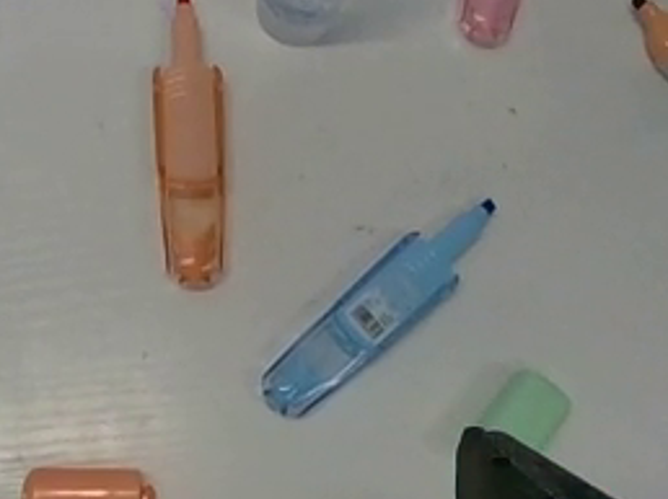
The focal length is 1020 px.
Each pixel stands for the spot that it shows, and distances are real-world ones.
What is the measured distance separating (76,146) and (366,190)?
11.1 cm

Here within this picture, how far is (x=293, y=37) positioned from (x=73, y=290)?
0.13 metres

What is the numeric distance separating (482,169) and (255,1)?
4.33 inches

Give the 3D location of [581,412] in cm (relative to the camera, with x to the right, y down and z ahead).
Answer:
(9.1, 6.1, 38.6)

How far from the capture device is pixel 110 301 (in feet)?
1.20

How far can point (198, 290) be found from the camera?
37.0 cm

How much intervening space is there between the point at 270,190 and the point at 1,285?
0.11 meters

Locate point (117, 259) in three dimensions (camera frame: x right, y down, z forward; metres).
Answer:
(-0.080, 0.004, 0.369)

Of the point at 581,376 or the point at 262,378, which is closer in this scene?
the point at 262,378

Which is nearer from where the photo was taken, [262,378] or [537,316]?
[262,378]

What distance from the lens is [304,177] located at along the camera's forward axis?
390 mm

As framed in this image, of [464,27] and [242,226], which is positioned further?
[464,27]

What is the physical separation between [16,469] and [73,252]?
3.21 inches

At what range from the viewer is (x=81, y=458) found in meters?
0.35

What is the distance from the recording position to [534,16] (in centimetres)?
42.4

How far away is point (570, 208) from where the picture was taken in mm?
405

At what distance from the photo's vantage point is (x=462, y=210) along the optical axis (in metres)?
0.40

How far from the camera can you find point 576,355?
1.282ft

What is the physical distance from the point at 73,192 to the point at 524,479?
284 millimetres

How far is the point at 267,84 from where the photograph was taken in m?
0.40

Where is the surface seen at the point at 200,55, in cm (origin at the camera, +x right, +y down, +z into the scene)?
(-5.1, -7.3, 38.9)
